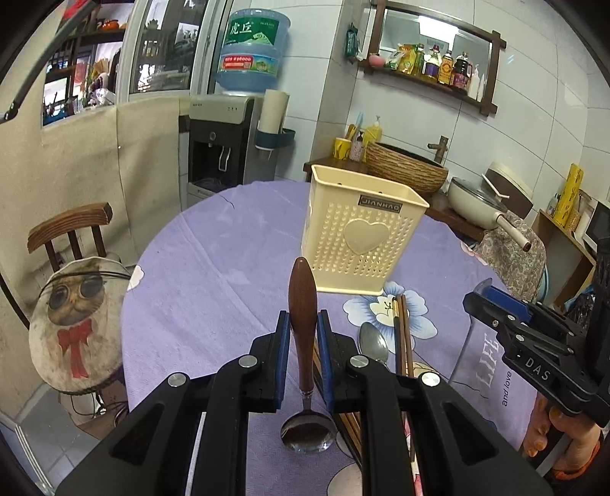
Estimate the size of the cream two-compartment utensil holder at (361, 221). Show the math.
True span ≈ 16.7 cm
Edge pixels: (349, 293), (372, 176)
Span in the image = sqrt((372 - 349)^2 + (293 - 176)^2) = 119 px
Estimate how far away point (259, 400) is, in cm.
6.1
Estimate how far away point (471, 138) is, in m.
0.885
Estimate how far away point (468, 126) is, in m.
0.862
